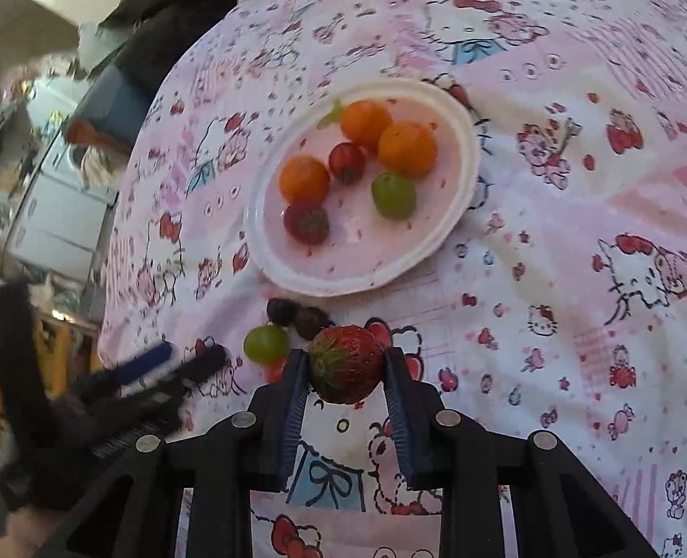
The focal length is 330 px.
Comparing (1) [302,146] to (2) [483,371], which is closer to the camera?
(2) [483,371]

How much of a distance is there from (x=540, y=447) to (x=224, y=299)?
25.7 centimetres

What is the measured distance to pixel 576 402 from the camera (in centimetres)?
12.2

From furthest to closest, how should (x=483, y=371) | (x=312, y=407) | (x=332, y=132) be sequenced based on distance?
(x=332, y=132) > (x=312, y=407) > (x=483, y=371)

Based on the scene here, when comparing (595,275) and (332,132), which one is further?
(332,132)

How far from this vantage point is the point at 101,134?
41.9 cm

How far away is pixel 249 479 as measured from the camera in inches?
2.46

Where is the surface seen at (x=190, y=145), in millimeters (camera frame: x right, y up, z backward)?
(-212, 183, -388)

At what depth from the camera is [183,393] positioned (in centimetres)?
15.0

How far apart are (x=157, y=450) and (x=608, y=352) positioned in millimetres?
184

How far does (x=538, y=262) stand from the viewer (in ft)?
0.501

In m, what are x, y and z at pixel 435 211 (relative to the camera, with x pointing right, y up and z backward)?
(0.062, 0.045, -0.212)

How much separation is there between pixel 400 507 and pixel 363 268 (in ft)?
0.507

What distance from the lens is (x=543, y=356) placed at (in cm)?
14.3

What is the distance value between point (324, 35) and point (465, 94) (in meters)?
0.267

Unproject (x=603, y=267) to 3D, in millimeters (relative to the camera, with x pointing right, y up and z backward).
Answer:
(133, 6, -127)

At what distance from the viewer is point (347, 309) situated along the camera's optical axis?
0.725 ft

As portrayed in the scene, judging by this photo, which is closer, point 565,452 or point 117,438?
point 565,452

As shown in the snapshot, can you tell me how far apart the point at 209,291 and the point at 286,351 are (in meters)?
0.120

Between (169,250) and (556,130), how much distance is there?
388 millimetres

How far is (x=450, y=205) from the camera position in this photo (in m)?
0.198

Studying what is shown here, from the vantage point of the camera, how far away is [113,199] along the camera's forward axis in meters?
2.221

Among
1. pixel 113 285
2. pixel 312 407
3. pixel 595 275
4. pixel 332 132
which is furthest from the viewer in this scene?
pixel 113 285
